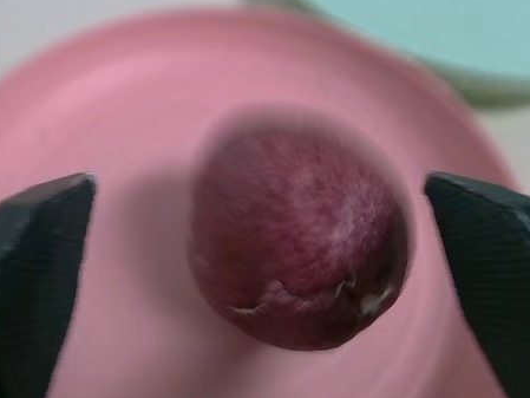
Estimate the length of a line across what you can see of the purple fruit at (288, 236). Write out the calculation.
True size ≈ 5.1 cm
Endpoints: (191, 228), (409, 248)
Size in pixels = √((409 − 191)² + (248 − 228)²) = 219 px
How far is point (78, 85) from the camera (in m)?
0.206
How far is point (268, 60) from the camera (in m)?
0.217
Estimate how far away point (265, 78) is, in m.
0.213
